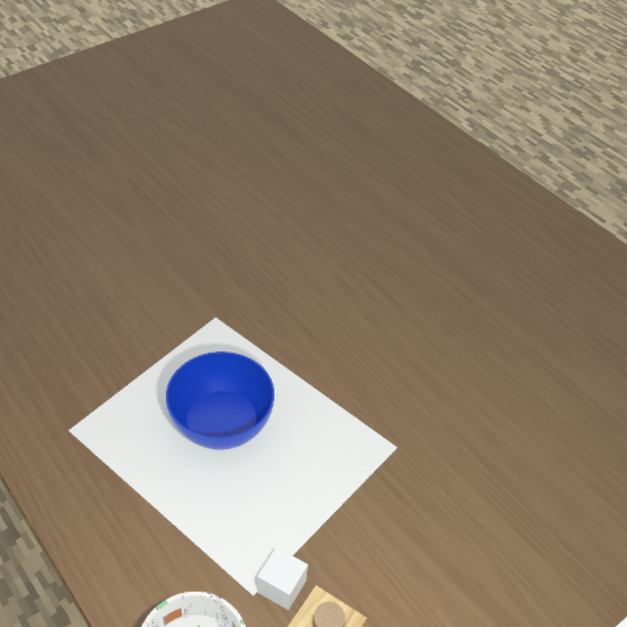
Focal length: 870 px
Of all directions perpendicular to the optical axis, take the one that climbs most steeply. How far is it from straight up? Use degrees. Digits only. 48
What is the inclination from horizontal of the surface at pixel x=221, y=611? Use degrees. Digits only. 89
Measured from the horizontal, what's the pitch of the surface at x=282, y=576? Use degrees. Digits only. 0
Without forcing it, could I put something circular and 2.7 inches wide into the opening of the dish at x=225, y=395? yes
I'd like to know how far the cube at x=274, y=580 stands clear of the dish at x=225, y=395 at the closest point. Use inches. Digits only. 5.9
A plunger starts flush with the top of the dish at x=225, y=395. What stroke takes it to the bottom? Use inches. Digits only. 2.2
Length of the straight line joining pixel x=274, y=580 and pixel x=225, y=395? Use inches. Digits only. 11.7
